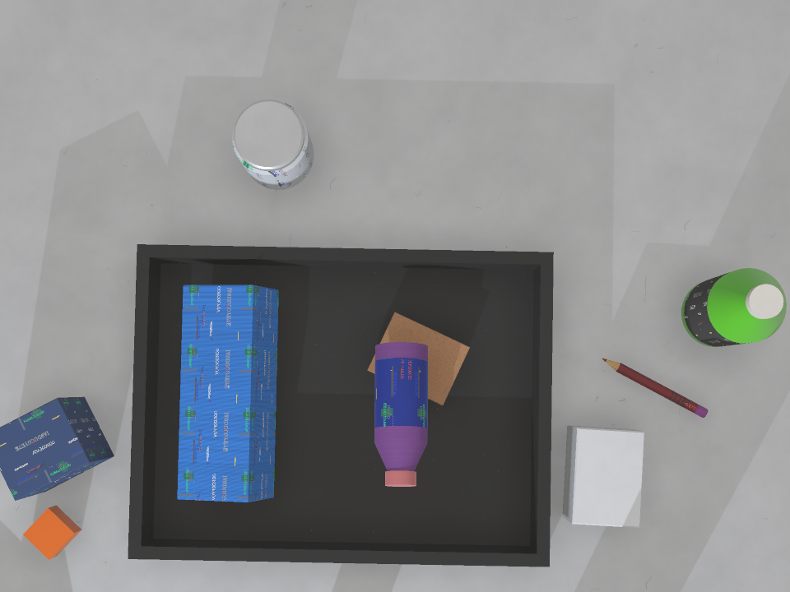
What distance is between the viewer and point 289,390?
4.986ft

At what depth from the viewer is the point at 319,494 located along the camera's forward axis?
59.59 inches

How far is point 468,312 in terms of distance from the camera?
1.525 m

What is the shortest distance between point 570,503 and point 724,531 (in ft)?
0.579

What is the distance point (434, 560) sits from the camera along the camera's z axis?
1.438 m

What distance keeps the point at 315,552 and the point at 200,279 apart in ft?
0.986

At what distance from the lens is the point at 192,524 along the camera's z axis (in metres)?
1.512

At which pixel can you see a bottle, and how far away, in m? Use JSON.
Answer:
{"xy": [734, 308], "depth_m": 1.353}

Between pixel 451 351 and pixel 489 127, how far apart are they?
23.4 cm

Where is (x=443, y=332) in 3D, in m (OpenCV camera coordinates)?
(0.049, 0.037, 1.523)

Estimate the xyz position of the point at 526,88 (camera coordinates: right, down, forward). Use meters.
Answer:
(0.133, -0.211, 1.542)

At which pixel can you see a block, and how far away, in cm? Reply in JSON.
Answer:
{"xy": [603, 476], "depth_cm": 143.4}

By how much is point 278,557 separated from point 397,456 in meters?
0.148

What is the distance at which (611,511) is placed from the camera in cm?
143.2

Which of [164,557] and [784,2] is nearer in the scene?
[164,557]

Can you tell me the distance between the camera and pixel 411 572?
1512mm

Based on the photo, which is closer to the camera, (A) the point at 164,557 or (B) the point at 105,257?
(A) the point at 164,557

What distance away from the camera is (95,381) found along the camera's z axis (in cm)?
152.3
